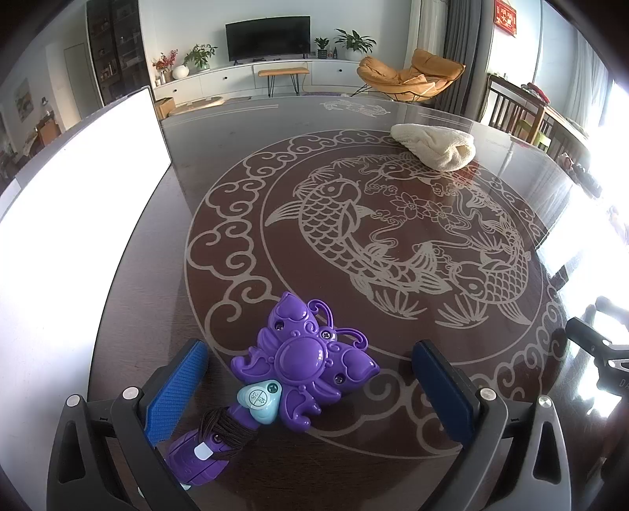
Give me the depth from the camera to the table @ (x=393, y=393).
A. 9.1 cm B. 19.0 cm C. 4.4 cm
A. 9.1 cm
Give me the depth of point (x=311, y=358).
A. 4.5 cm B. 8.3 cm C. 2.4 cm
B. 8.3 cm
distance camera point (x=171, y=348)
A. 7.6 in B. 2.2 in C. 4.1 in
C. 4.1 in
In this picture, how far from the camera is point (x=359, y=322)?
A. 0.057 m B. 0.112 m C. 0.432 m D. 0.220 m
B. 0.112 m
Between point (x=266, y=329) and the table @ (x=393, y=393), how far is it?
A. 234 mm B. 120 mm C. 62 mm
C. 62 mm
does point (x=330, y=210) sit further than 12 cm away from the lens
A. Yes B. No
A. Yes
